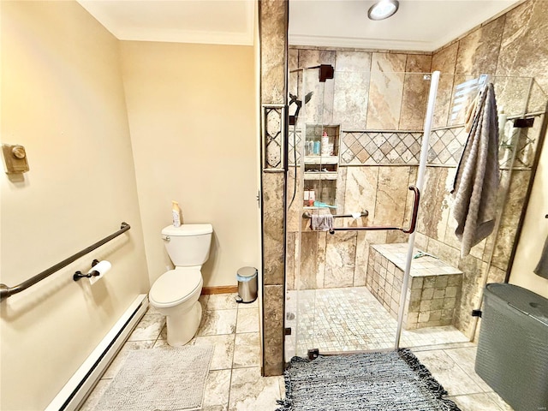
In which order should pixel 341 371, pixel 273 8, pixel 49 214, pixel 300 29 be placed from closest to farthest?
pixel 273 8, pixel 49 214, pixel 341 371, pixel 300 29

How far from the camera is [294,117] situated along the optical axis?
1.39m

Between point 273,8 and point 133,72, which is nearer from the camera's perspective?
point 273,8

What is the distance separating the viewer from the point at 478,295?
1.65 meters

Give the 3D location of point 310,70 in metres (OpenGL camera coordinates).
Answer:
(0.23, 0.86, -1.44)

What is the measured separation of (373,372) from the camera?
145 centimetres

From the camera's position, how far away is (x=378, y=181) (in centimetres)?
218

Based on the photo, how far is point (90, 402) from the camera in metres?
1.28

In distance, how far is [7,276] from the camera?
0.96 m

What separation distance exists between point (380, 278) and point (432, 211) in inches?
30.4

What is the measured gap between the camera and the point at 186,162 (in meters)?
2.00

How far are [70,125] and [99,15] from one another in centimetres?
85

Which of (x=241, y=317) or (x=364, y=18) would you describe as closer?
(x=364, y=18)

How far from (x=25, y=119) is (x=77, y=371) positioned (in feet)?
4.58

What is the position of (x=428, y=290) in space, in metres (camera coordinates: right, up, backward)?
(1.22, -0.67, -1.77)

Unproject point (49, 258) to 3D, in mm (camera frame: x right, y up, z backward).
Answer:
(-1161, -272, -1157)

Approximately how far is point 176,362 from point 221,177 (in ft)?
4.75

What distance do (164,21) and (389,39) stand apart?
179cm

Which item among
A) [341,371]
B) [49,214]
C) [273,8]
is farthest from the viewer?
[341,371]

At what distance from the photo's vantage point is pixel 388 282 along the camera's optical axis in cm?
202

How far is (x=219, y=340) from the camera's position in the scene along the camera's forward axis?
1.73 meters

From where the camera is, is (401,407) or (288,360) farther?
(288,360)

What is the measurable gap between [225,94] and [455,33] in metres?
1.88
